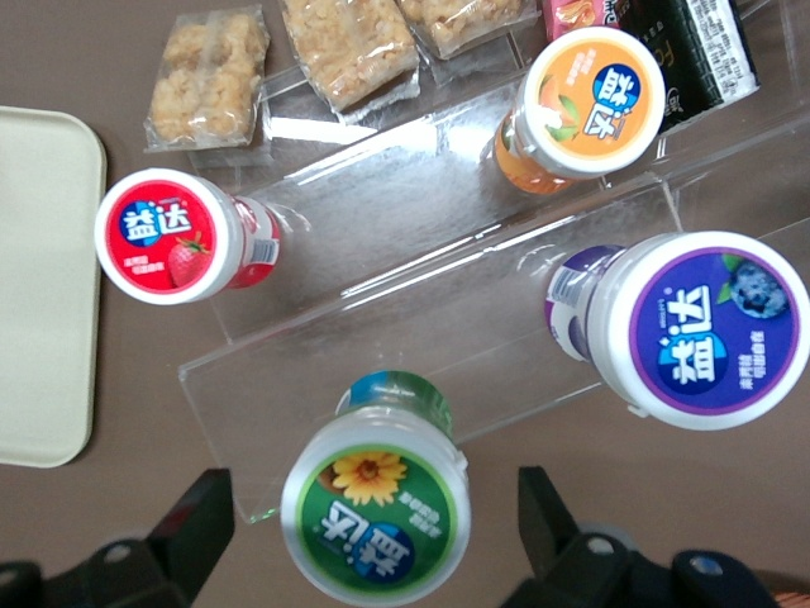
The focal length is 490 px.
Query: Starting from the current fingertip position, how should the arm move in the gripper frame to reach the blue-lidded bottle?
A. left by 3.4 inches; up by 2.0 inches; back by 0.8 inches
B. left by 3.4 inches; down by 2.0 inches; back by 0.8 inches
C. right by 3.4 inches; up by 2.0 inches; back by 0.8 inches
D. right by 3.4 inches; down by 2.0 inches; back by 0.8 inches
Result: C. right by 3.4 inches; up by 2.0 inches; back by 0.8 inches
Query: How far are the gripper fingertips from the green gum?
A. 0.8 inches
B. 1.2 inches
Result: A. 0.8 inches
